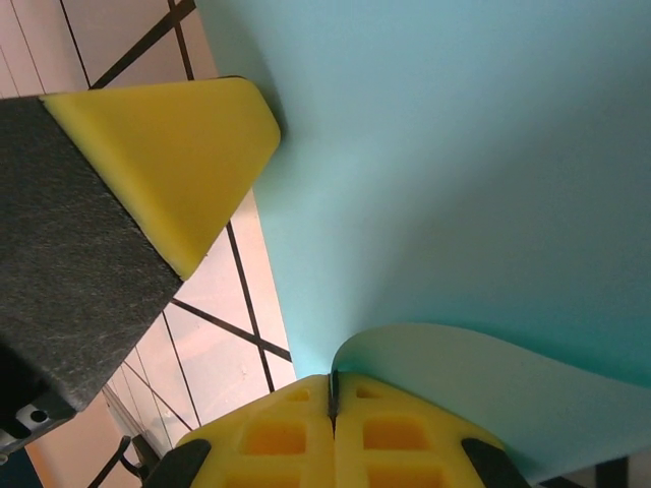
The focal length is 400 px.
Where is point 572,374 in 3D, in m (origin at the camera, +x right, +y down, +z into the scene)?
(0.036, 0.018, 0.058)

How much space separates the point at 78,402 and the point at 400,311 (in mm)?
63

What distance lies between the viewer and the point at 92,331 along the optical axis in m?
0.069

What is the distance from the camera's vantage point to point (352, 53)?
0.069 m

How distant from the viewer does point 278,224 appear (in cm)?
10.3

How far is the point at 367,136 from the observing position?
7.3 cm

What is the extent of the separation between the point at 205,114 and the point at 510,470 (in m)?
0.076

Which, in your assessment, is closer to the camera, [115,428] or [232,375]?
[232,375]

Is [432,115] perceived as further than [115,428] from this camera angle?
No

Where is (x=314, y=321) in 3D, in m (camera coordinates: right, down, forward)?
(-0.003, 0.019, 0.105)

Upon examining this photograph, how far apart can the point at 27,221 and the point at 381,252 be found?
6.0 cm

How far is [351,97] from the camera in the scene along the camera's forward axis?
0.237 ft

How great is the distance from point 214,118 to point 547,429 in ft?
0.258

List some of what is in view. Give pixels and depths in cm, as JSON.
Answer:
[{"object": "paper", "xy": [488, 153], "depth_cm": 5.7}]

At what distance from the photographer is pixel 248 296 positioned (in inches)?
5.12

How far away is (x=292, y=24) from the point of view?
7.7cm

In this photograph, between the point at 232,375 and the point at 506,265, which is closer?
the point at 506,265

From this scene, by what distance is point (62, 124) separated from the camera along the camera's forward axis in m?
0.059
